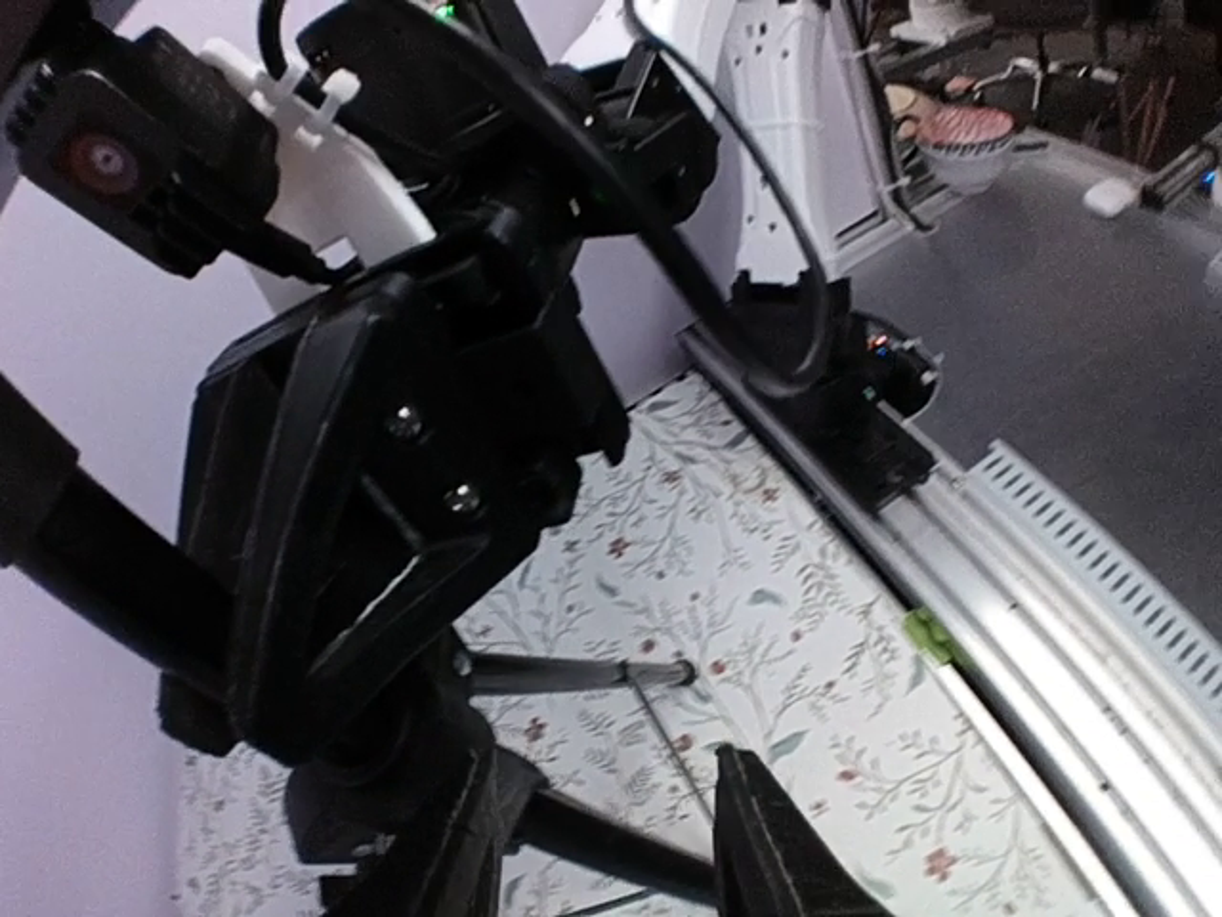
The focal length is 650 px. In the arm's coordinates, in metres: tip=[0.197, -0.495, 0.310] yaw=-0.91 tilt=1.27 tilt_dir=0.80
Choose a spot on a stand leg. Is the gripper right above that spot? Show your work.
Stand leg: at (558, 826)
Where the gripper would land: (838, 896)
Gap right in the image ≈ -0.026 m
Gap up in the image ≈ 0.000 m
Image right, in the arm's axes = (cos(yaw), sin(yaw)) = (cos(-0.91), sin(-0.91)) = (0.614, -0.790)
Image up, in the arm's axes = (-sin(yaw), cos(yaw)) = (0.790, 0.614)
Move = gap right × image right + gap up × image up = -0.026 × (0.614, -0.790) + 0.000 × (0.790, 0.614) = (-0.016, 0.021) m
Goal = tip + move = (0.197, -0.495) + (-0.016, 0.021) = (0.181, -0.474) m
Length of the move = √((-0.016)² + 0.021²) = 0.026 m
Lined up (within 0.02 m)? 0.026 ≥ 0.02, so no
